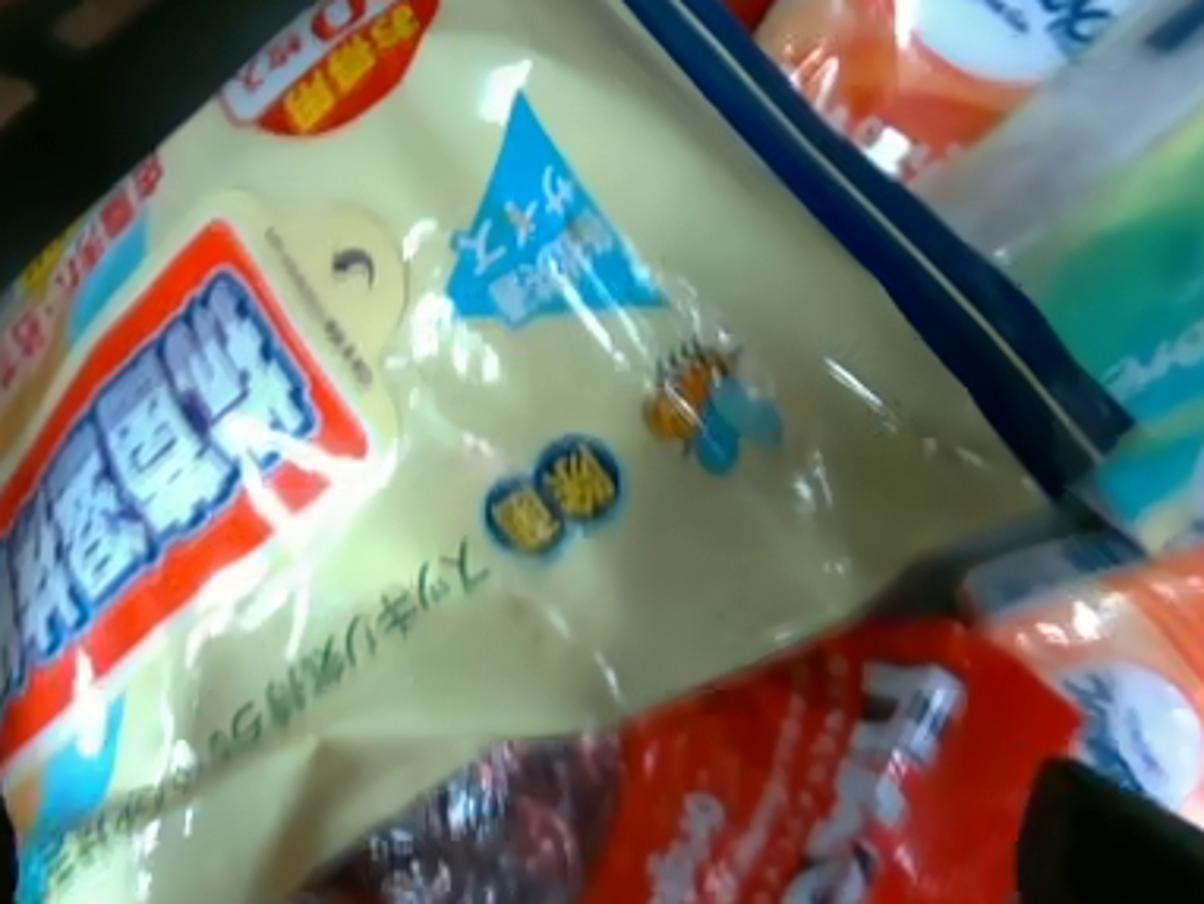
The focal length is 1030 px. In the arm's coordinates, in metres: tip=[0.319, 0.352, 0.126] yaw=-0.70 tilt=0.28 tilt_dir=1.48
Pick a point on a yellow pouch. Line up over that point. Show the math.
Yellow pouch: at (452, 452)
Going straight down, the gripper lands at: (554, 655)
Offset right in the picture ≈ -0.014 m
Offset up in the picture ≈ 0.025 m
Picture right, in the arm's axes = (cos(yaw), sin(yaw)) = (cos(-0.70), sin(-0.70)) = (0.765, -0.644)
Picture up, in the arm's axes = (-sin(yaw), cos(yaw)) = (0.644, 0.765)
Move = offset right × picture right + offset up × picture up = -0.014 × (0.765, -0.644) + 0.025 × (0.644, 0.765) = (0.005, 0.028) m
Target = tip + move = (0.319, 0.352) + (0.005, 0.028) = (0.324, 0.380) m
Distance to move = √(0.005² + 0.028²) = 0.028 m
Lined up to begin with (within 0.02 m)? 0.028 ≥ 0.02, so no
